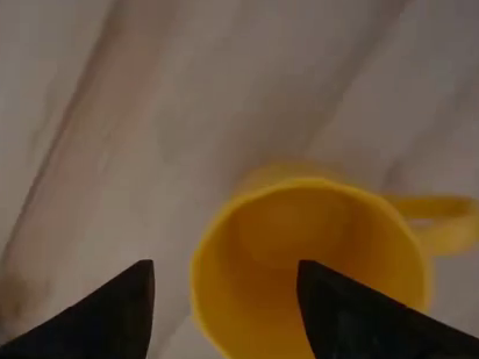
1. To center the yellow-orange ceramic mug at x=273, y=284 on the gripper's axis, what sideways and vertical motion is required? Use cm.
3.4 cm right / 5.7 cm down
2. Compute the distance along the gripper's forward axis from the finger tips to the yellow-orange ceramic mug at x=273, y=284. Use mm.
93 mm
